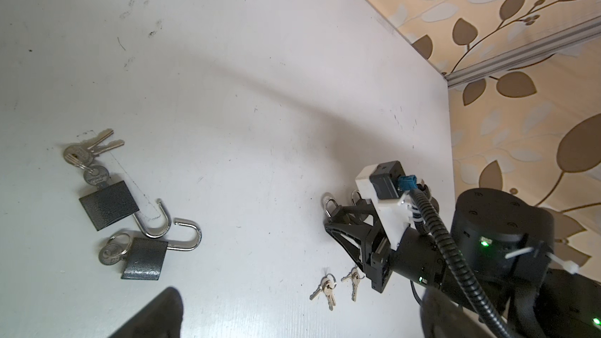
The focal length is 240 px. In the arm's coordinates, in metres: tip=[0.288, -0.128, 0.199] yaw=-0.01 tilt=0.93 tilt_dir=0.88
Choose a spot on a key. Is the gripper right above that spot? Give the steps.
Key: at (95, 176)
Going straight down, the gripper lands at: (176, 255)
Gap right in the picture ≈ -0.070 m
Gap up in the picture ≈ 0.065 m
Picture right, in the arm's axes = (cos(yaw), sin(yaw)) = (cos(-0.01), sin(-0.01)) = (1.000, -0.010)
Picture up, in the arm's axes = (-sin(yaw), cos(yaw)) = (0.010, 1.000)
Move = gap right × picture right + gap up × picture up = -0.070 × (1.000, -0.010) + 0.065 × (0.010, 1.000) = (-0.069, 0.066) m
Target = tip + move = (0.288, -0.128) + (-0.069, 0.066) = (0.219, -0.062) m
Length of the move = √((-0.069)² + 0.066²) = 0.095 m
Lined up (within 0.02 m)? 0.095 ≥ 0.02, so no
